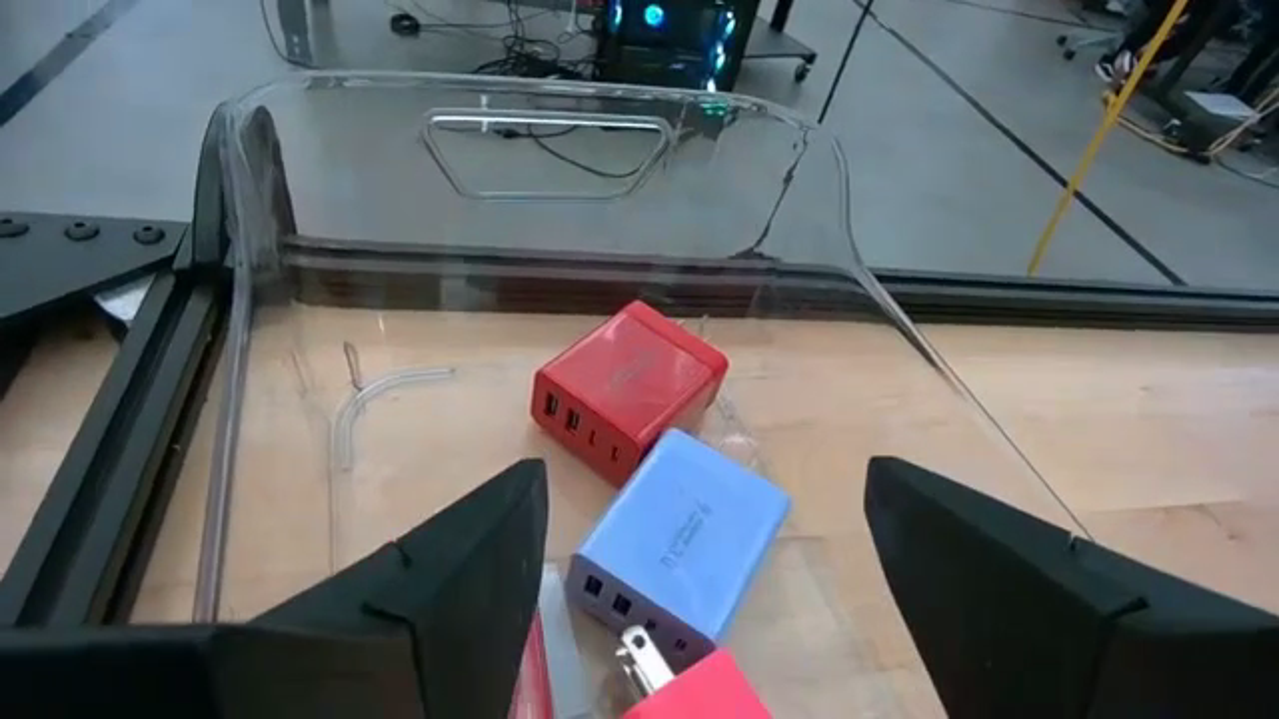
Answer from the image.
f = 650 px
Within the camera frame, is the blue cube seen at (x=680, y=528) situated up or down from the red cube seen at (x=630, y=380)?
Down
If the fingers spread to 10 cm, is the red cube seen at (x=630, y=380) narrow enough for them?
Yes
